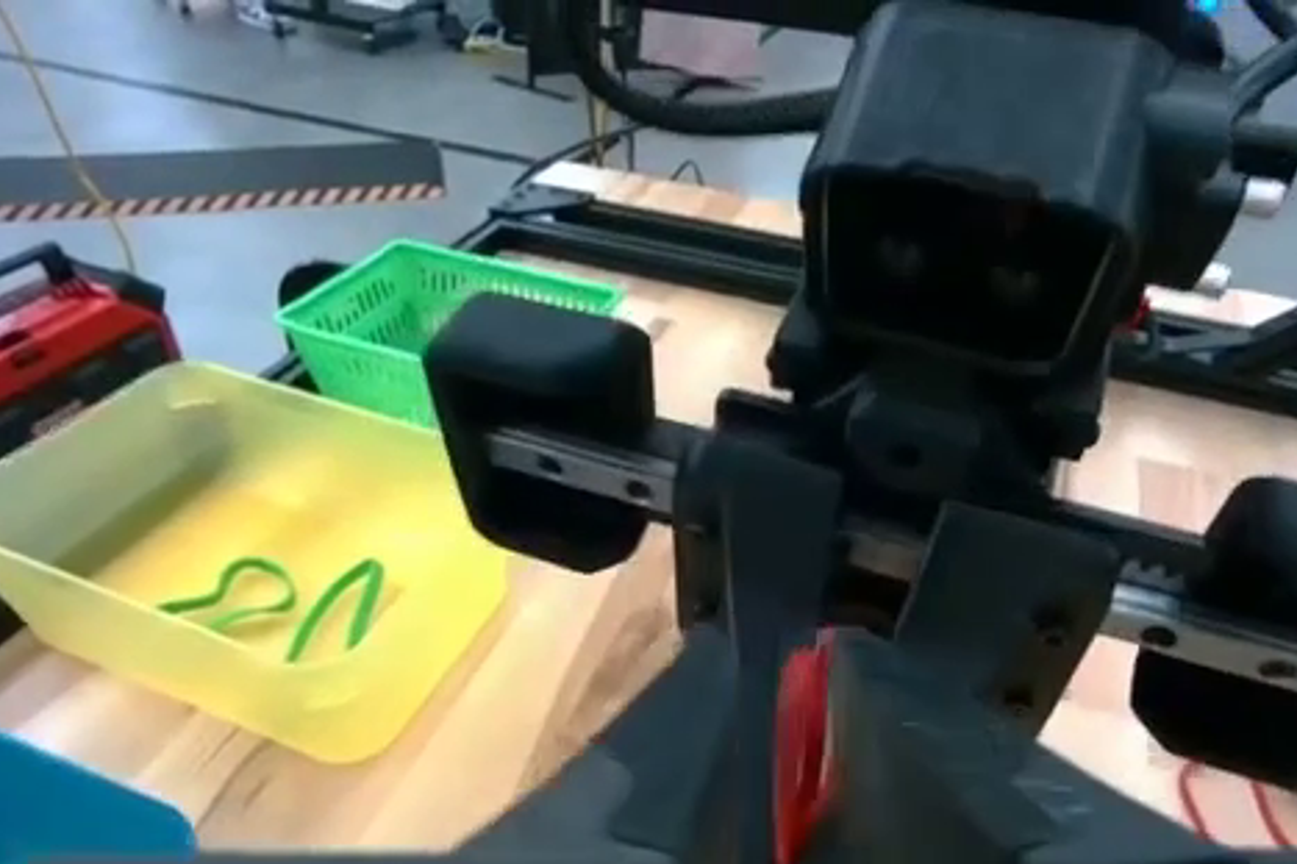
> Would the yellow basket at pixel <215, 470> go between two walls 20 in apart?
yes
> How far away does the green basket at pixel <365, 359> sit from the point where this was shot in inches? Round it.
18 in
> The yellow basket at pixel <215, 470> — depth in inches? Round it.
17 in
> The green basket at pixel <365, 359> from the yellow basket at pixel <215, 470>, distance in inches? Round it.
3 in
